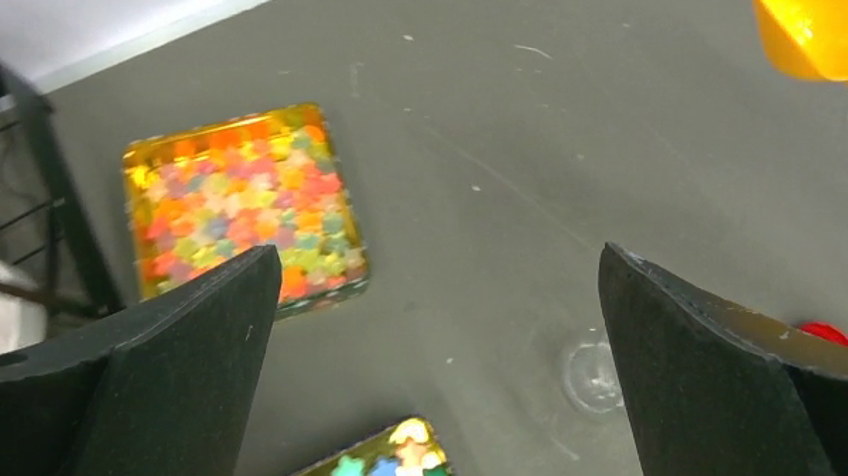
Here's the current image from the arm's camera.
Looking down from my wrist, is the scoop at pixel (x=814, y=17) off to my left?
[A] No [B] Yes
[A]
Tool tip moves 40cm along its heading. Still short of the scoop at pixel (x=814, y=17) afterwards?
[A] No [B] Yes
[A]
